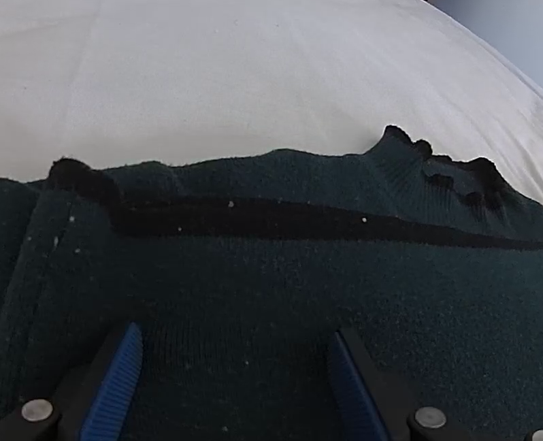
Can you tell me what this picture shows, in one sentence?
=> A gripper with blue ridged pads is held over a dark green knitted garment with black edging, which lies on a white cloth surface.
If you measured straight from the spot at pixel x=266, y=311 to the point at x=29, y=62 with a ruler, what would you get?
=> ~8.2 in.
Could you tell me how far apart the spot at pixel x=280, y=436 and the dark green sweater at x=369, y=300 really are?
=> ~2.4 in.
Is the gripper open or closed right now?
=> The gripper is open.
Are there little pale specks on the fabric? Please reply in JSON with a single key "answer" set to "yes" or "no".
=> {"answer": "yes"}
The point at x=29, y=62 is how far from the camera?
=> ~8.3 in.
